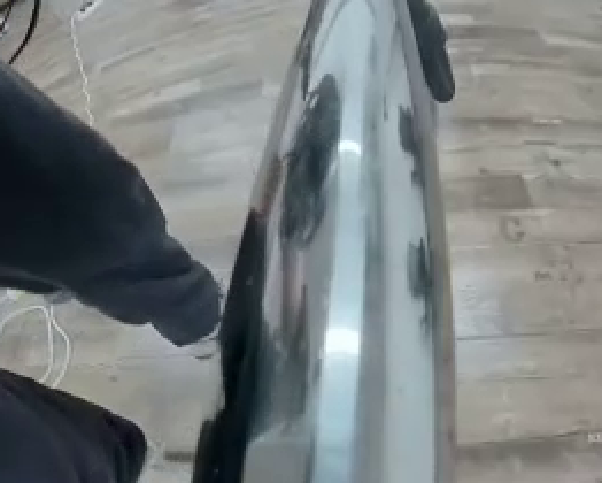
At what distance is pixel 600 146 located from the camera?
765 mm

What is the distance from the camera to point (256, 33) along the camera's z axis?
1296 mm

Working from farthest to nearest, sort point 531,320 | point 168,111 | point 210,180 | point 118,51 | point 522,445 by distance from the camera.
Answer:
point 118,51, point 168,111, point 210,180, point 531,320, point 522,445

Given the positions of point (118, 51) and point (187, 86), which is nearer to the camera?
point (187, 86)

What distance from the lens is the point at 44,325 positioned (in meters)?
0.865

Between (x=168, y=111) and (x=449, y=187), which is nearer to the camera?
(x=449, y=187)

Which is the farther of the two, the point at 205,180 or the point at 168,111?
the point at 168,111

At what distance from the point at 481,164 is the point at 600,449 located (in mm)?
648

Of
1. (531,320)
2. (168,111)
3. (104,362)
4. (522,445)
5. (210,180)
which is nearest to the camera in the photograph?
(522,445)

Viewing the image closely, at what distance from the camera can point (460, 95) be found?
0.917 meters

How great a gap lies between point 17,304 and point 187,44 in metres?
1.134

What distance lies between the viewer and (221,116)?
1065mm

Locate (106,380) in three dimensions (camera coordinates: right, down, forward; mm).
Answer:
(-473, 308, 732)

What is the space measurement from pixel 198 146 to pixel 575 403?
1094 millimetres

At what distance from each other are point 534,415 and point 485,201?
0.453 metres

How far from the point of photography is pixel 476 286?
63.7 cm

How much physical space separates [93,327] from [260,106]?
2.510 ft

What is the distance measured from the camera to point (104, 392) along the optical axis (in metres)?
0.719

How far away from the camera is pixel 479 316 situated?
23.91 inches

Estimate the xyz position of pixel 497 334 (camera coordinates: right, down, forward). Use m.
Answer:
(0.366, 0.155, 0.582)

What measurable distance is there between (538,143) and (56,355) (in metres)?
1.351

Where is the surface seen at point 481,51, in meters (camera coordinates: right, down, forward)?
(0.534, -0.610, 1.015)

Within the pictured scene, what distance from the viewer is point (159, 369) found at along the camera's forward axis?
28.24 inches
